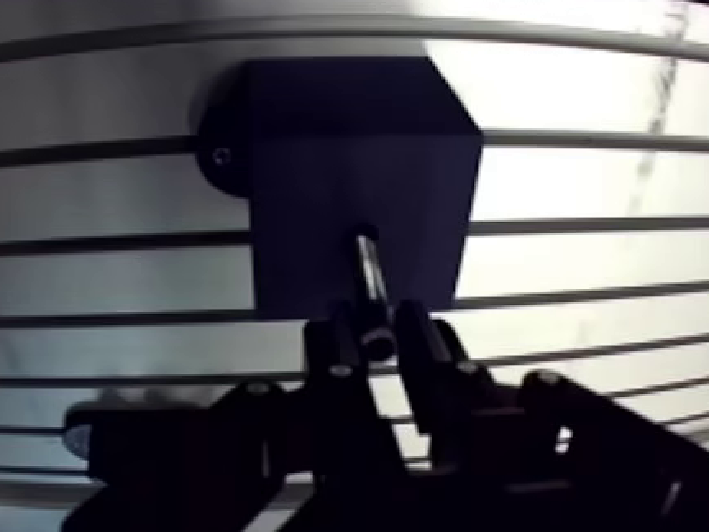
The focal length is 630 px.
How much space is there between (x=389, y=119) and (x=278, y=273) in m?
0.064

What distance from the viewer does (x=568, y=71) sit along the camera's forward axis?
25.7 centimetres

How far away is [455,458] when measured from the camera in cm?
12.3

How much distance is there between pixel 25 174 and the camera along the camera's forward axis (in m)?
0.249

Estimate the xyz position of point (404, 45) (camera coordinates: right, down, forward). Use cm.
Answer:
(2.2, -8.8, 24.1)

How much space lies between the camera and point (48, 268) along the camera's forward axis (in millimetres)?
284

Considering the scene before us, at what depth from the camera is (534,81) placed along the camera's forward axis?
258mm

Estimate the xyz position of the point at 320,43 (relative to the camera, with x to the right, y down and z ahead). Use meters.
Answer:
(-0.012, -0.087, 0.236)

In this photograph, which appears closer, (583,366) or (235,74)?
(235,74)

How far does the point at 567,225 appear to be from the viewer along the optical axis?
0.316m

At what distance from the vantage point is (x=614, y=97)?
26.8 cm

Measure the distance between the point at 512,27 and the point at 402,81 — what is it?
0.214 ft

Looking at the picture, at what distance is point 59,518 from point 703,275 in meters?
0.482

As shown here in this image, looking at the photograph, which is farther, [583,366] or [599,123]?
[583,366]

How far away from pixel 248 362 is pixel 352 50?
183mm

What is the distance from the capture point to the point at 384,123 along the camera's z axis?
0.642 ft

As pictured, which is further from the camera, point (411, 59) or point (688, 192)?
point (688, 192)
